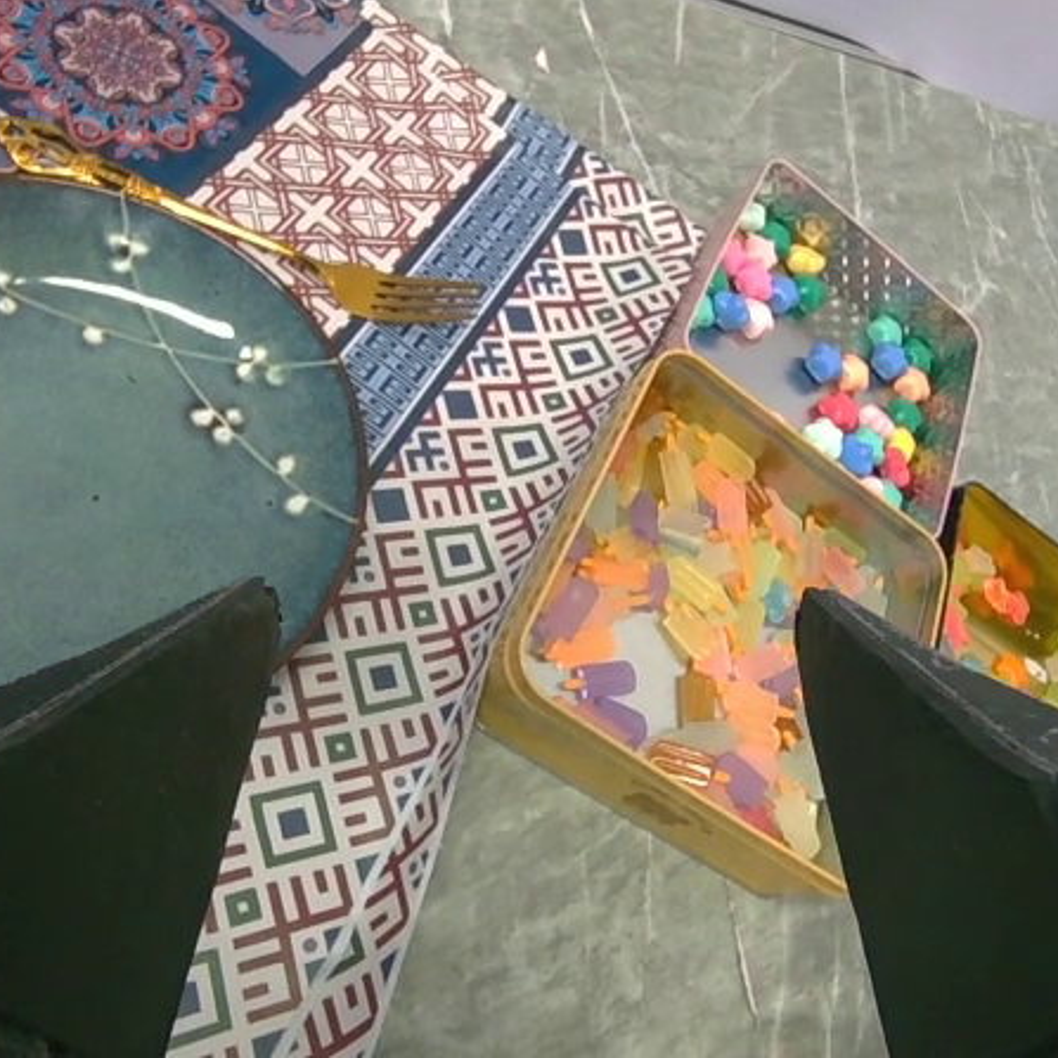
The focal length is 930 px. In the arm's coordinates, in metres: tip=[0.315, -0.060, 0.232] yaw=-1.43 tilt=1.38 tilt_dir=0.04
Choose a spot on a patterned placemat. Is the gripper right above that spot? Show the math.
Patterned placemat: at (200, 50)
Spot straight below the gripper: (270, 793)
Offset right in the image ≈ -0.086 m
Offset up in the image ≈ 0.319 m
Image right, in the arm's axes = (cos(yaw), sin(yaw)) = (cos(-1.43), sin(-1.43)) = (0.140, -0.990)
Image up, in the arm's axes = (-sin(yaw), cos(yaw)) = (0.990, 0.140)
Move = offset right * image right + offset up * image up = -0.086 * (0.140, -0.990) + 0.319 * (0.990, 0.140) = (0.304, 0.130) m
New position = tip + move = (0.315, -0.060) + (0.304, 0.130) = (0.619, 0.070) m
Distance to move = sqrt(0.304^2 + 0.130^2) = 0.331 m
Lined up (within 0.02 m)? 0.331 >= 0.02, so no
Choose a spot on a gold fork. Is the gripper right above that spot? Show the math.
Gold fork: at (389, 299)
Spot straight below the gripper: (270, 793)
Offset right in the image ≈ 0.016 m
Offset up in the image ≈ 0.216 m
Image right, in the arm's axes = (cos(yaw), sin(yaw)) = (cos(-1.43), sin(-1.43)) = (0.140, -0.990)
Image up, in the arm's axes = (-sin(yaw), cos(yaw)) = (0.990, 0.140)
Move = offset right * image right + offset up * image up = 0.016 * (0.140, -0.990) + 0.216 * (0.990, 0.140) = (0.216, 0.014) m
New position = tip + move = (0.315, -0.060) + (0.216, 0.014) = (0.531, -0.046) m
Distance to move = sqrt(0.216^2 + 0.014^2) = 0.216 m
Lined up (within 0.02 m)? 0.216 >= 0.02, so no
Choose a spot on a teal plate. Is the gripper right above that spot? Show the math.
Teal plate: at (36, 484)
Spot straight below the gripper: (270, 793)
Offset right in the image ≈ -0.096 m
Offset up in the image ≈ 0.092 m
Image right, in the arm's axes = (cos(yaw), sin(yaw)) = (cos(-1.43), sin(-1.43)) = (0.140, -0.990)
Image up, in the arm's axes = (-sin(yaw), cos(yaw)) = (0.990, 0.140)
Move = offset right * image right + offset up * image up = -0.096 * (0.140, -0.990) + 0.092 * (0.990, 0.140) = (0.078, 0.108) m
New position = tip + move = (0.315, -0.060) + (0.078, 0.108) = (0.393, 0.048) m
Distance to move = sqrt(0.078^2 + 0.108^2) = 0.133 m
Lined up (within 0.02 m)? 0.133 >= 0.02, so no
